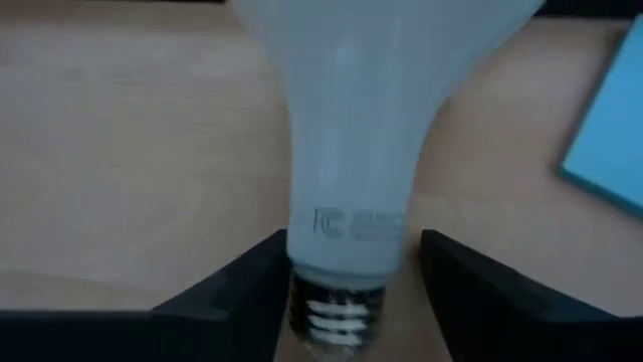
For this image, determine the depth of the blue card seen at <608, 131>. A rough figure will do. Answer in a sentence.
The blue card seen at <608, 131> sits 123 millimetres from the camera.
please estimate depth for the white lightbulb seen at <351, 120>
A rough figure will do. Answer in a sentence.
The depth at the white lightbulb seen at <351, 120> is 80 millimetres.
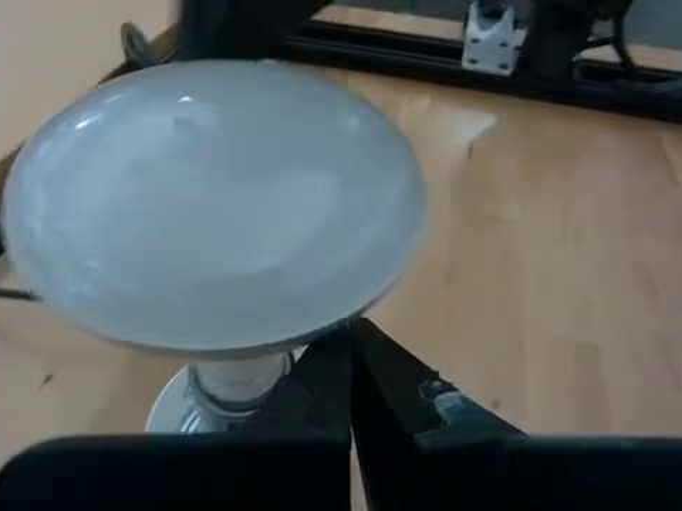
For this image, determine the depth of the globe seen at <317, 325>. A rough figure will do. Answer in a sentence.
The globe seen at <317, 325> sits 89 millimetres from the camera.
please estimate depth for point <397, 239>
A rough figure will do. Answer in a sentence.
The depth at point <397, 239> is 101 millimetres.
